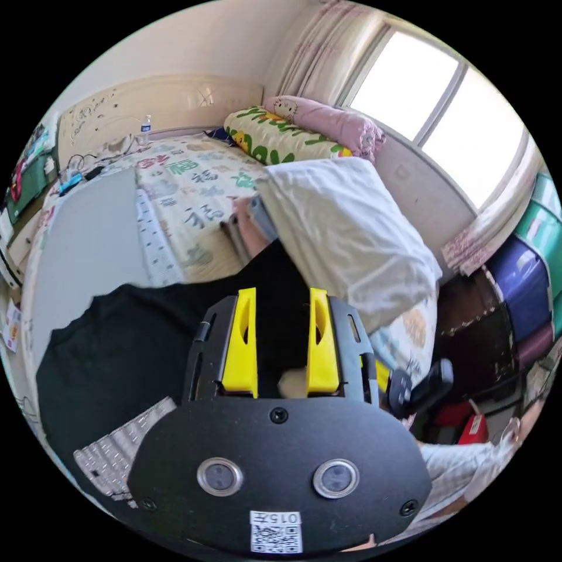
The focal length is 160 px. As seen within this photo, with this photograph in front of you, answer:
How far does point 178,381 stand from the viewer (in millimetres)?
199

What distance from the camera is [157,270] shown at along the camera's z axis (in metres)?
0.295

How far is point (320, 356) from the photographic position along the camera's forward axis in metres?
0.072

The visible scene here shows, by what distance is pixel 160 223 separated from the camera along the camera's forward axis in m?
0.361

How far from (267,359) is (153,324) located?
0.698 feet

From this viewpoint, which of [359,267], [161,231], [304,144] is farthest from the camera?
[304,144]

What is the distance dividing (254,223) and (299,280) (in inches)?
6.03

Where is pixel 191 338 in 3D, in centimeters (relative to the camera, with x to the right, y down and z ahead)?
(-16.0, 8.9, 24.9)

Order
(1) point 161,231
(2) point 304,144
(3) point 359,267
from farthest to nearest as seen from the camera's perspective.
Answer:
(2) point 304,144, (1) point 161,231, (3) point 359,267

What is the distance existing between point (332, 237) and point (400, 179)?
1.212 metres

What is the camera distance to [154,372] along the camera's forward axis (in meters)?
0.190

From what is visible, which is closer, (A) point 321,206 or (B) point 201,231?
(A) point 321,206

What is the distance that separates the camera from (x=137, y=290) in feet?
0.818

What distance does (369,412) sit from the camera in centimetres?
4.4

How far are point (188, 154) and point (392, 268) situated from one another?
107.0 centimetres

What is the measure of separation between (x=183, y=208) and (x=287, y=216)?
1.212ft

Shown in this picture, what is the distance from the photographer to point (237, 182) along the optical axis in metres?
0.577

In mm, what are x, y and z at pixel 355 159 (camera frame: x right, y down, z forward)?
(183, -325, 322)

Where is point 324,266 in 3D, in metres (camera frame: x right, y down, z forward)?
(0.065, -0.032, 0.255)

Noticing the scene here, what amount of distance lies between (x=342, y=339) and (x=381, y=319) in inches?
8.46

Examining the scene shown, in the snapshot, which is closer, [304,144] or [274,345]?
[274,345]

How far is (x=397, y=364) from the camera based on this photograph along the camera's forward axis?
38.3 centimetres

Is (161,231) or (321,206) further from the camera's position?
(161,231)
